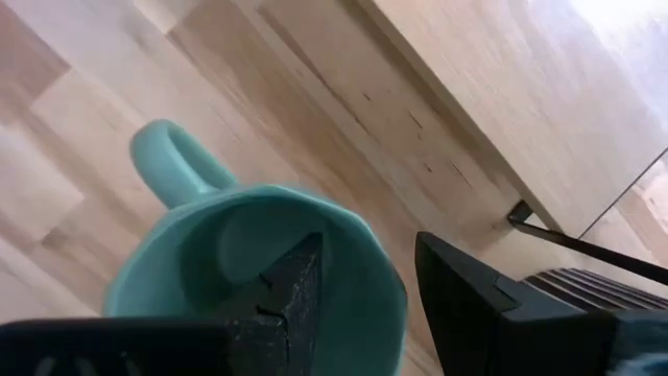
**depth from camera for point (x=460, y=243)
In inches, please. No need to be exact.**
8 inches

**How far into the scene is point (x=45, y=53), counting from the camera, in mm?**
168 millimetres

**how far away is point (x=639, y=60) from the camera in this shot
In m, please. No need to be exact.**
0.16 metres

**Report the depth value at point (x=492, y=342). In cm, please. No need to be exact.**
6 centimetres

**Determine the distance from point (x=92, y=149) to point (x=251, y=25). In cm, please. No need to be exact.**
11 centimetres

